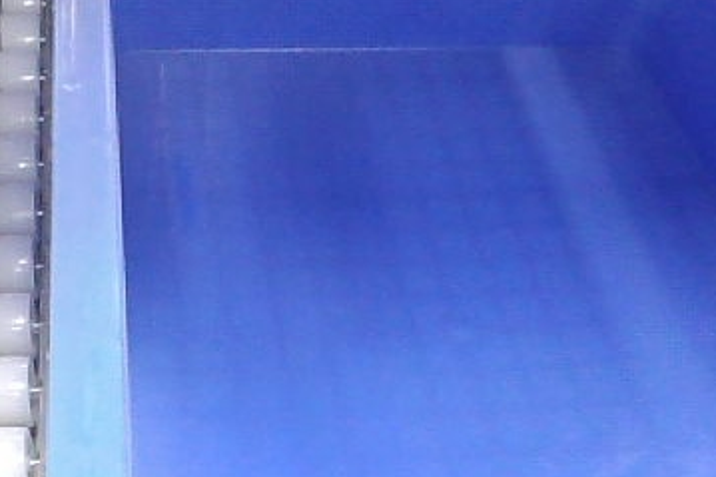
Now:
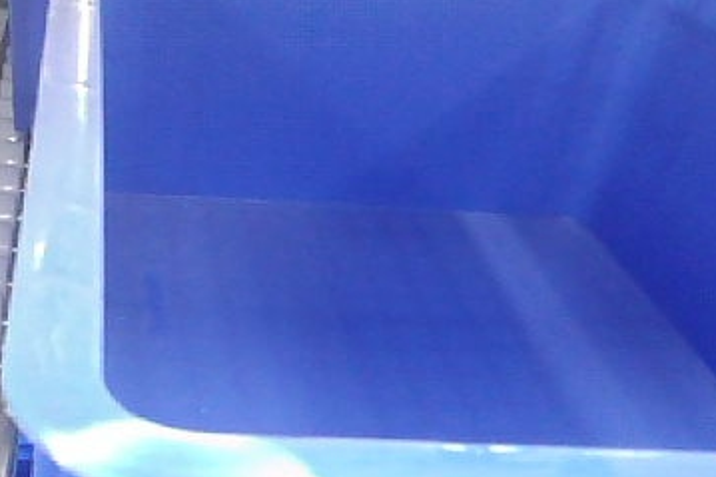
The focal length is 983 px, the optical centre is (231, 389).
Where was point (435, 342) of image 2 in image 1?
[467, 218]
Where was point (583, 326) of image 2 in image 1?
[621, 189]
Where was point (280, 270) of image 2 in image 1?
[311, 138]
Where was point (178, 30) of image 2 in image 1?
out of view
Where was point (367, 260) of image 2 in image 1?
[402, 119]
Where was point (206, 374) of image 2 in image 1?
[237, 272]
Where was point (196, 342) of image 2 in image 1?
[227, 234]
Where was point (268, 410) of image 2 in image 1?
[298, 311]
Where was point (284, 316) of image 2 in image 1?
[314, 196]
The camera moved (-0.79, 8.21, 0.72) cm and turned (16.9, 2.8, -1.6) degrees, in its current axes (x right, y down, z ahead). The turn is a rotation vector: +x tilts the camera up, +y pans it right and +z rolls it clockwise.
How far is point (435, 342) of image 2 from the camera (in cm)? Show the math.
Match in image 1: (467, 218)
Lens distortion: small
Corrected for the turn = (467, 218) rotated by (-16.9, -2.8, 1.6) degrees = (416, 516)
Parallax in y = 516 - 342 = 174 px
Pixels from centre = 516 - 389 = 127 px
Depth = (focal length × move down - pixels from centre × move ahead) / parallax = (983 × 8.21 - 127 × 0.72) / 174 = (8070.43 - 91.44) / 174 = 7978.99 / 174 = 45.9 cm
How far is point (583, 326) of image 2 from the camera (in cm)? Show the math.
Match in image 1: (621, 189)
Lens distortion: small
Corrected for the turn = (621, 189) rotated by (-16.9, -2.8, 1.6) degrees = (562, 493)
Parallax in y = 493 - 326 = 167 px
Pixels from centre = 493 - 389 = 104 px
Depth = (focal length × move down - pixels from centre × move ahead) / parallax = (983 × 8.21 - 104 × 0.72) / 167 = (8070.43 - 74.88) / 167 = 7995.55 / 167 = 47.9 cm
